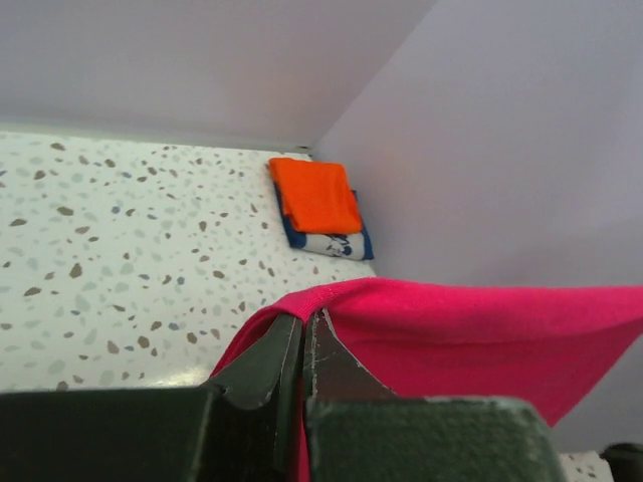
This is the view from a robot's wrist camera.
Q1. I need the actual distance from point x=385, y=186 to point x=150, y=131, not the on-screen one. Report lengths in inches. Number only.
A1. 21.4

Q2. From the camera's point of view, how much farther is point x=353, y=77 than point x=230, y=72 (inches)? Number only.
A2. 7.4

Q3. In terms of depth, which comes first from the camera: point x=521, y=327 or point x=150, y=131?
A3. point x=521, y=327

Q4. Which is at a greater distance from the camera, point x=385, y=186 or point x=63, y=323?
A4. point x=385, y=186

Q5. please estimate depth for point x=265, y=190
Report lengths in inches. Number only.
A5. 34.9

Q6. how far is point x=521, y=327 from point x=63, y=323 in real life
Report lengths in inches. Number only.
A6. 21.5

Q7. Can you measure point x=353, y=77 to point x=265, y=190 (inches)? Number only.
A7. 13.6

